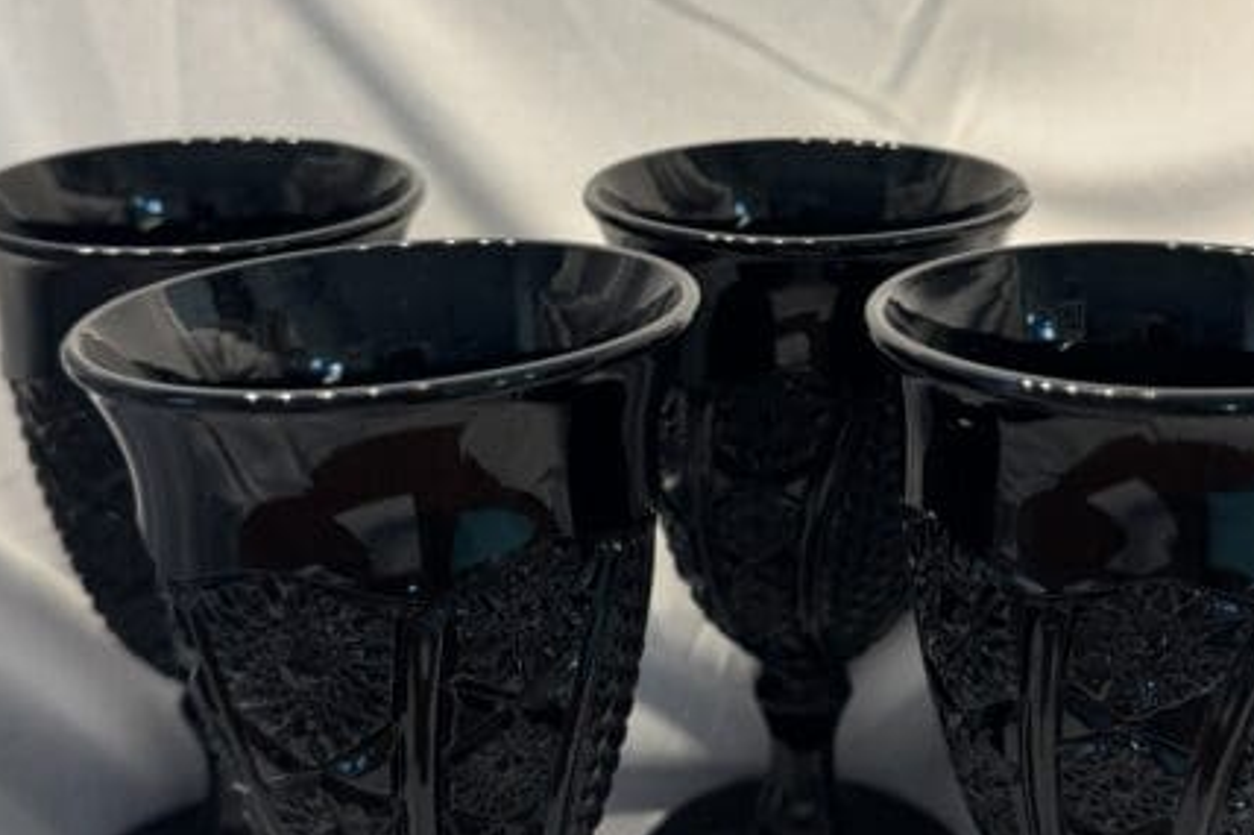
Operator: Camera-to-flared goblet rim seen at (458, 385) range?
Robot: It's about 0.343 meters away.
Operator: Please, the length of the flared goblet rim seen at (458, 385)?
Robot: Looks like 0.083 meters.
